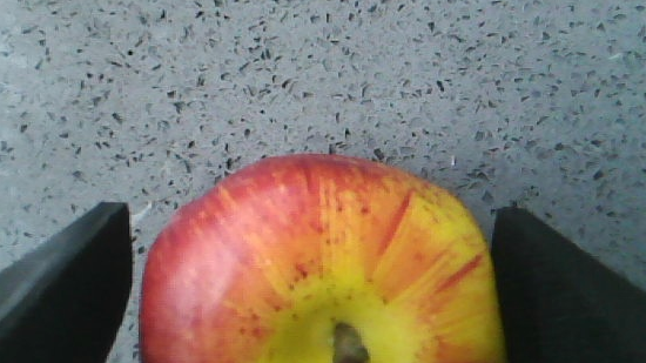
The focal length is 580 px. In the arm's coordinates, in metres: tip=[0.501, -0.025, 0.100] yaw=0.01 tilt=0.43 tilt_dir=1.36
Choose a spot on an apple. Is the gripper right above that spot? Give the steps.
Apple: pixel (325, 279)
Spot straight below the gripper: (314, 246)
Error right in the picture ~ -0.002 m
Error up in the picture ~ 0.002 m
Picture right, in the arm's axes = (cos(yaw), sin(yaw)) = (cos(0.01), sin(0.01)) = (1.000, 0.010)
Picture up, in the arm's axes = (-sin(yaw), cos(yaw)) = (-0.010, 1.000)
Move = error right * picture right + error up * picture up = -0.002 * (1.000, 0.010) + 0.002 * (-0.010, 1.000) = (-0.002, 0.002) m
Target = tip + move = (0.501, -0.025) + (-0.002, 0.002) = (0.499, -0.023) m
Distance to move = sqrt((-0.002)**2 + 0.002**2) = 0.003 m
Lined up (within 0.02 m)? 0.003 < 0.02, so yes
